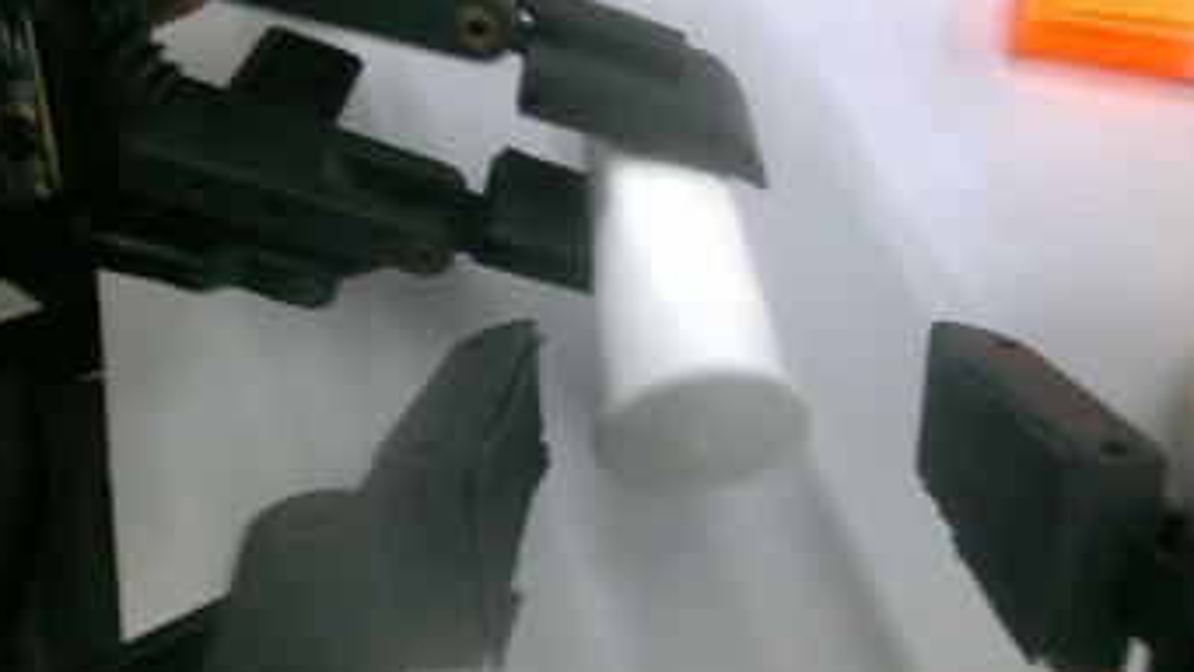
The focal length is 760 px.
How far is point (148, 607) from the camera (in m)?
0.16
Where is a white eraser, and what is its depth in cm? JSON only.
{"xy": [705, 418], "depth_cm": 9.8}
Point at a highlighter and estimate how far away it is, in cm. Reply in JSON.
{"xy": [1132, 15], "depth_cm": 17.1}
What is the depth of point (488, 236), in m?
0.12
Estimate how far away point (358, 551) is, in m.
0.06
